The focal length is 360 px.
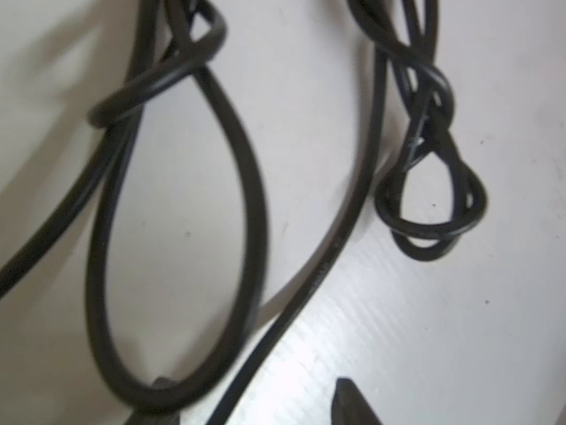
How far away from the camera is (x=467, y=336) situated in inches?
6.45

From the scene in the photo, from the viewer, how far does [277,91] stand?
116 millimetres

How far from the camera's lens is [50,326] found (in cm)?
8.9

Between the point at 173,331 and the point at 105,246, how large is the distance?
31mm

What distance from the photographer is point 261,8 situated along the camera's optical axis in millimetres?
112

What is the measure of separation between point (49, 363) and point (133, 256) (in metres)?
0.032

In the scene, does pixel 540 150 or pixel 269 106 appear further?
pixel 540 150

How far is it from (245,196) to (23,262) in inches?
2.19

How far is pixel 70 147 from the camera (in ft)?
0.293

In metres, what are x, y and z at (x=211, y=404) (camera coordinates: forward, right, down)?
(0.110, -0.022, 0.054)

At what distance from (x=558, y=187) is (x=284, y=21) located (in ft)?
0.542

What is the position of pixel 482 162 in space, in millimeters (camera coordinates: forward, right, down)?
(166, 88, -21)

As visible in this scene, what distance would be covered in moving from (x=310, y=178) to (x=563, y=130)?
0.154 metres

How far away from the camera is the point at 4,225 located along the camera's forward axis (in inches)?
3.28

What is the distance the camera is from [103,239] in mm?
90

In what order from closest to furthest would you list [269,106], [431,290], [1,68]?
[1,68]
[269,106]
[431,290]

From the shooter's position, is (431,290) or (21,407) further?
(431,290)

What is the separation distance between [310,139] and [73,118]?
7.3 cm

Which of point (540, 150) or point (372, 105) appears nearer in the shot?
point (372, 105)

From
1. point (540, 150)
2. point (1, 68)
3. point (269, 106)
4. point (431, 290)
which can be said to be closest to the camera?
point (1, 68)

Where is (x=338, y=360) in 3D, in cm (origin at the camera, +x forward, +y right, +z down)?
(13.3, 1.9, 4.9)

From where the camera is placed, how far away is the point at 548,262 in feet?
0.624

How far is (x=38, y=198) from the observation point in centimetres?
8.6
